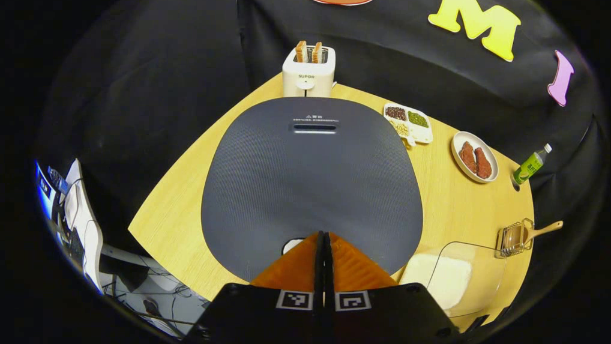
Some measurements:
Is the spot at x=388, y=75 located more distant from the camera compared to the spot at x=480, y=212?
Yes
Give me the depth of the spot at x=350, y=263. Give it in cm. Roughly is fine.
10
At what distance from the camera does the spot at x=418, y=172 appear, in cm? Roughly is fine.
37
